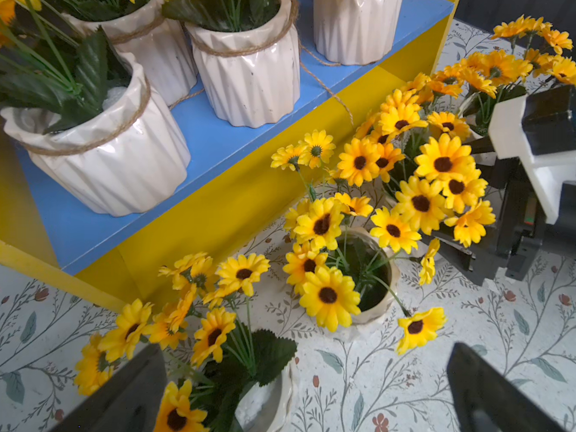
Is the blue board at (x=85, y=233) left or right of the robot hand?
left
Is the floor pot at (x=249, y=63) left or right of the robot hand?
left
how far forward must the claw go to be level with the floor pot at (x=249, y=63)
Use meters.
roughly 0.176 meters
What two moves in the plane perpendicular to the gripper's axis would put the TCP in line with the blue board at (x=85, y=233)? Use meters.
0.165 meters left, then 0.036 meters down
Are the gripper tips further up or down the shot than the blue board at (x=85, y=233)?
down
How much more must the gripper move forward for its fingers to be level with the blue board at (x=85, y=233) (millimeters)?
roughly 120 millimeters
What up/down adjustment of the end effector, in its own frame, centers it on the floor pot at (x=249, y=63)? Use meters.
0.071 meters up
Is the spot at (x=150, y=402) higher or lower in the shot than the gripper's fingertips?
lower
